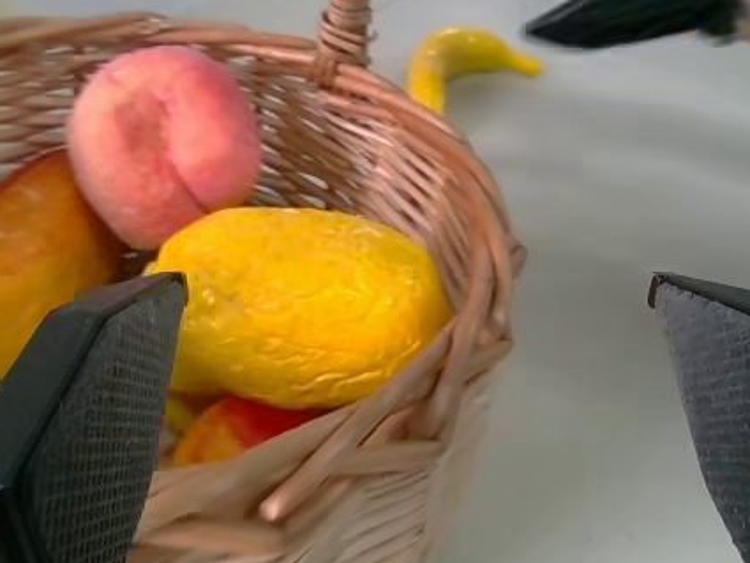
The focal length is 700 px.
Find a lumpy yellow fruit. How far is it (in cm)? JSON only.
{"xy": [311, 302], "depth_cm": 16.3}
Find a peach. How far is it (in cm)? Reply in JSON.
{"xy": [163, 129], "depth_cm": 21.5}
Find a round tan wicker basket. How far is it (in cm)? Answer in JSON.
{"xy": [283, 553], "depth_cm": 11.1}
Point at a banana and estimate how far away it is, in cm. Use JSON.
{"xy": [452, 52], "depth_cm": 48.8}
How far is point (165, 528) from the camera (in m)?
0.106
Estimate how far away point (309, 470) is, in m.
0.112
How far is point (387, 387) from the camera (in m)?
0.125
